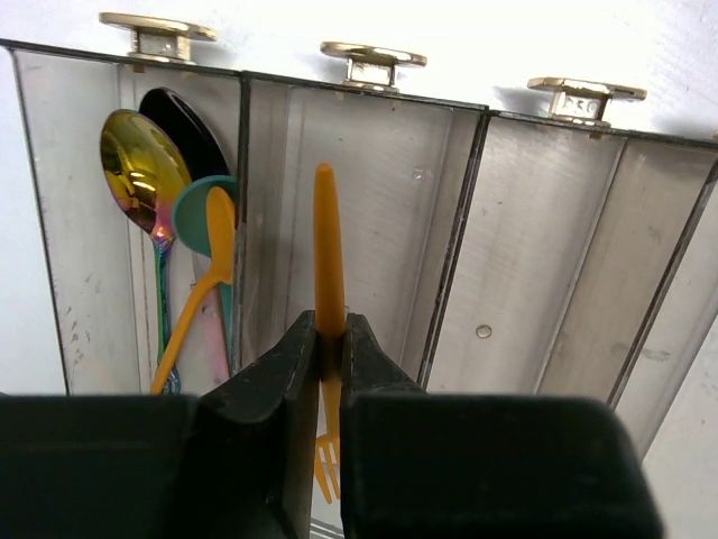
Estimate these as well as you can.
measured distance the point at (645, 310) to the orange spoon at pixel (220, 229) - 217 mm
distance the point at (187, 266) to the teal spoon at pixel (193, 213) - 45 mm
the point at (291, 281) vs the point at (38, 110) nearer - The point at (38, 110)
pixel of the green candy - Green candy not found
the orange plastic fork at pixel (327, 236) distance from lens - 122 mm
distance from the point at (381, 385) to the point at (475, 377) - 181 mm
